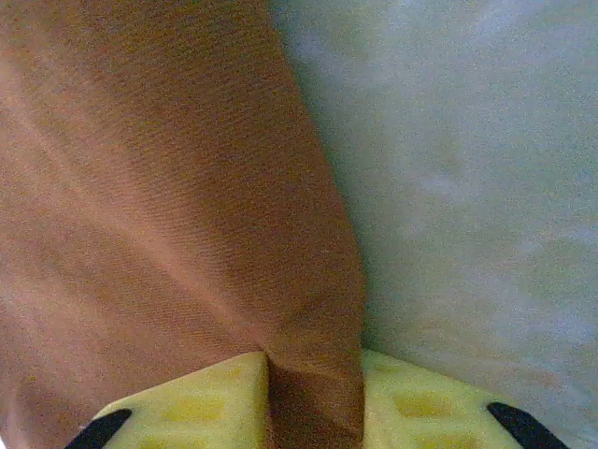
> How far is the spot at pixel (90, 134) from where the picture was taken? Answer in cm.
Approximately 8.0 centimeters.
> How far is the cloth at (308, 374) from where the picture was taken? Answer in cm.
Approximately 7.8 centimeters.
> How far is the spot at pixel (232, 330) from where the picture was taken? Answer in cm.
Approximately 9.0 centimeters.
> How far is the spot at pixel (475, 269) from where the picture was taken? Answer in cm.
Approximately 6.5 centimeters.
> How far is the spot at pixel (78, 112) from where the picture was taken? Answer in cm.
Approximately 8.0 centimeters.
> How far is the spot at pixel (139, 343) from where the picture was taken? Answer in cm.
Approximately 11.5 centimeters.
